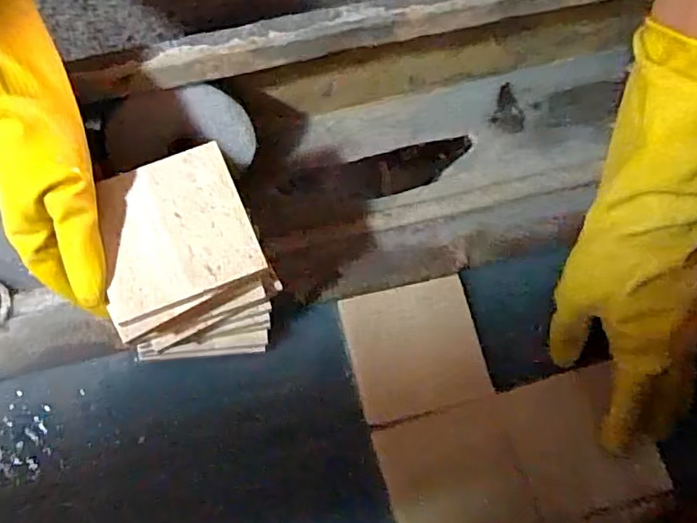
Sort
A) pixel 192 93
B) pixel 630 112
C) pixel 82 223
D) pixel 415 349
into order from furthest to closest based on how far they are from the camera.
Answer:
1. pixel 415 349
2. pixel 192 93
3. pixel 630 112
4. pixel 82 223

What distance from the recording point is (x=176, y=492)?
415mm

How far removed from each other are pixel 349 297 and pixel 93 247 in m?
0.21

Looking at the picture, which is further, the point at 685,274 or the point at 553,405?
the point at 553,405

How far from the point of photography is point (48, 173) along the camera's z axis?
31.8cm

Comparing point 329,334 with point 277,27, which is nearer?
point 277,27

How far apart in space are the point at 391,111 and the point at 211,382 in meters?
0.29

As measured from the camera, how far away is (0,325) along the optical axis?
428 mm

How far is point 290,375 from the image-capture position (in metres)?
0.45

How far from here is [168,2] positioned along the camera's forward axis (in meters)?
0.48

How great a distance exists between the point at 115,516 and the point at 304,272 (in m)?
0.23

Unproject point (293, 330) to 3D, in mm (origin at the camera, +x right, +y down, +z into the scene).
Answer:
(-45, 56, 465)

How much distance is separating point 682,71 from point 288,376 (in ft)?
1.04

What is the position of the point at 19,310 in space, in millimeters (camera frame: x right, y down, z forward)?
(-264, 40, 435)

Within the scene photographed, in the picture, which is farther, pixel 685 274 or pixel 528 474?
pixel 528 474

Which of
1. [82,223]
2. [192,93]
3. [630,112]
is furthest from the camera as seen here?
[192,93]

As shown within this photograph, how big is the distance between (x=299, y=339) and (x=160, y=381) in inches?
4.55

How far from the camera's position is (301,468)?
1.405ft

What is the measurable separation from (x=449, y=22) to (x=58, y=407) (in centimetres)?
40.2

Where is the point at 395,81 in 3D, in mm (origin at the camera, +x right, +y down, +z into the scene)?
(38, -153, 505)

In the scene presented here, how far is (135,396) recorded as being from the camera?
1.421 feet

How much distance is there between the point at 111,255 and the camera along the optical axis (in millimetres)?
344

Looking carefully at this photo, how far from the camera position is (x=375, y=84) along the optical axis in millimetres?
504
